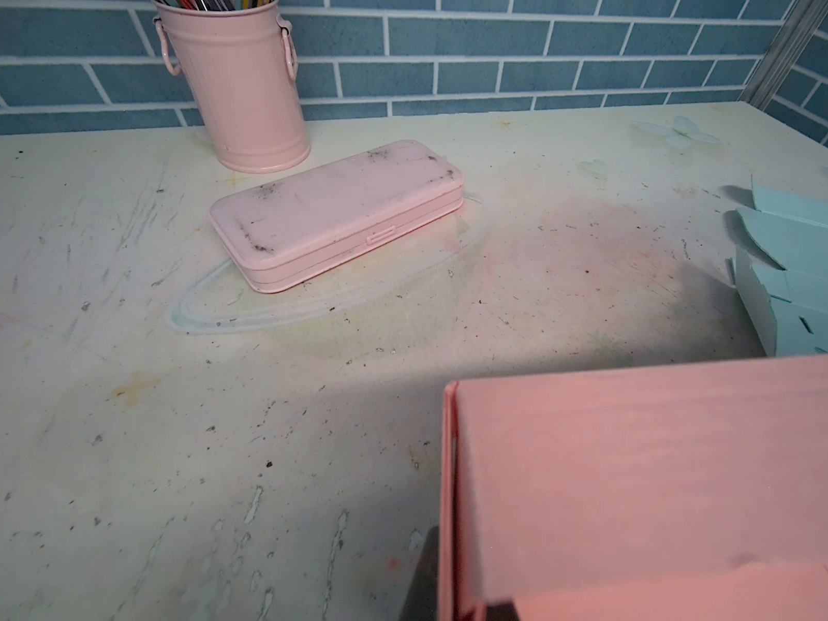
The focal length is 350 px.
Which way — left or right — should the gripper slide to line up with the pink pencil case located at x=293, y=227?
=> left
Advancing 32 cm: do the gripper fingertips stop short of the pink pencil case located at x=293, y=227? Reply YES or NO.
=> NO.
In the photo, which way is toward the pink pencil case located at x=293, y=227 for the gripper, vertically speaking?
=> up
